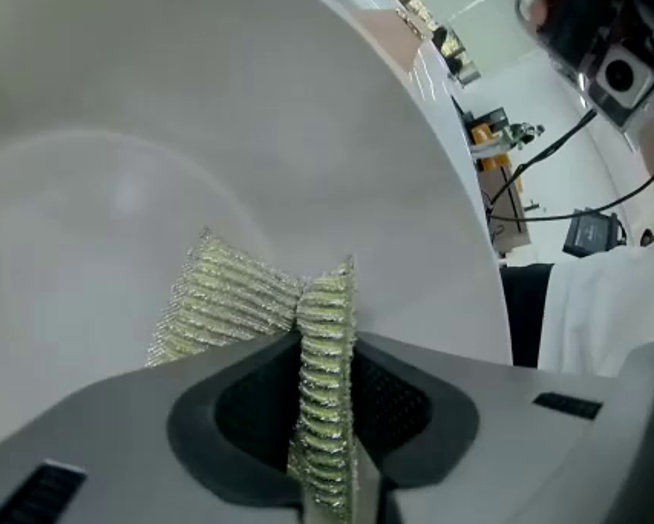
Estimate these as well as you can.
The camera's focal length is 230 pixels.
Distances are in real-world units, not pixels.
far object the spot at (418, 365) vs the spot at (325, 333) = the spot at (325, 333)
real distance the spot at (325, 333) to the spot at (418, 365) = 4cm
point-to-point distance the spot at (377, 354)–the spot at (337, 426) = 4cm
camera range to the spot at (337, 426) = 10cm
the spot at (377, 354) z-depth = 9cm
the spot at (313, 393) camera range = 10cm
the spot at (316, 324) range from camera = 10cm
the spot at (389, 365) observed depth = 8cm
